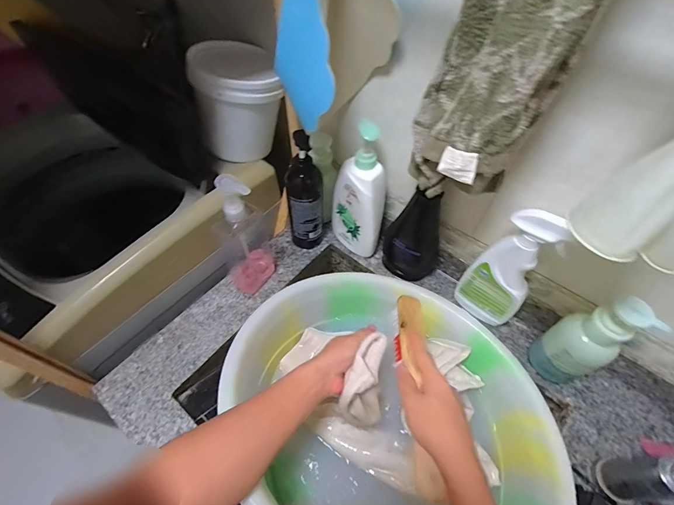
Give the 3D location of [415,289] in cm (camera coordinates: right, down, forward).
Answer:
(14.9, 7.1, 63.7)

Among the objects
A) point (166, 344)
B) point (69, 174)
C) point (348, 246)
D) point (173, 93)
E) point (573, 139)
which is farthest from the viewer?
point (173, 93)

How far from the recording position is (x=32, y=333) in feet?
1.478

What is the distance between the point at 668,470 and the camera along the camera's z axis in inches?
15.43

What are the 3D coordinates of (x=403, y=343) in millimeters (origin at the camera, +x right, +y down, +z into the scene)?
(86, 118, 435)

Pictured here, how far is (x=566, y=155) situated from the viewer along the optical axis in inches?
16.10

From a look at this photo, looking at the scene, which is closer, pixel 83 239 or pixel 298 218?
pixel 298 218

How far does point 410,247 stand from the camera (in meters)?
0.606

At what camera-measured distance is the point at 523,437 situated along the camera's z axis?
19.82 inches

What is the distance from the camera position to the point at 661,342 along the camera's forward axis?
1.566 ft

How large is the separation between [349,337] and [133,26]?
828mm

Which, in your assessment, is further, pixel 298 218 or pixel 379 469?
pixel 298 218

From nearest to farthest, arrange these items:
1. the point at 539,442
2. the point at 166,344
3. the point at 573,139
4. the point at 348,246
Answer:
1. the point at 573,139
2. the point at 539,442
3. the point at 166,344
4. the point at 348,246

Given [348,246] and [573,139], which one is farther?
[348,246]

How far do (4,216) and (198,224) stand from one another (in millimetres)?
549

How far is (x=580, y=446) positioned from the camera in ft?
1.654

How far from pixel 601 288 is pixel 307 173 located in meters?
0.474

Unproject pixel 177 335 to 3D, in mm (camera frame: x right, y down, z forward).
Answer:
(-281, 145, 580)

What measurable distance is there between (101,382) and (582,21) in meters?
0.732

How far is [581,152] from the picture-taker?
396mm

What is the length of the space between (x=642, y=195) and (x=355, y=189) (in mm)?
369

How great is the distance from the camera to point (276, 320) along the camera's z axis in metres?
0.572

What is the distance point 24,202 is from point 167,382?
58.2 cm
